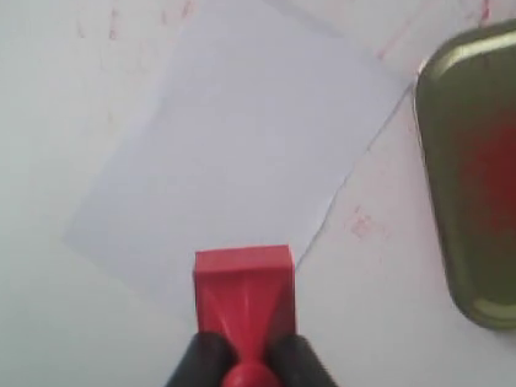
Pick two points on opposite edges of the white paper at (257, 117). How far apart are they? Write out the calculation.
Real size ≈ 15.2 cm
Edges: (148, 294), (318, 20)
Apparent size = sqrt((318 - 148)^2 + (294 - 20)^2) = 322 px
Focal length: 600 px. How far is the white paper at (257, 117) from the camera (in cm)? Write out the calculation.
Distance = focal length * real size / apparent size = 600 * 15.2 / 322 = 28.3 cm
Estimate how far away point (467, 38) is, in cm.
26.0
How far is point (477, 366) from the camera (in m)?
0.280
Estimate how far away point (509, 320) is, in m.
0.271
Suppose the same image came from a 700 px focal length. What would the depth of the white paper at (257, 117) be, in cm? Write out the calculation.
Distance = focal length * real size / apparent size = 700 * 15.2 / 322 = 33.0 cm
